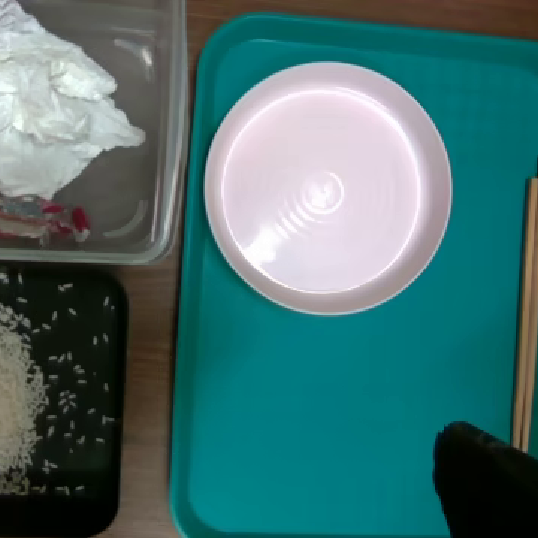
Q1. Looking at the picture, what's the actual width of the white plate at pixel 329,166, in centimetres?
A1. 18.7

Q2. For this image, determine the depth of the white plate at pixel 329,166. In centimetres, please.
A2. 37.7

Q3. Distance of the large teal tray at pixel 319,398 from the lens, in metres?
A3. 0.382

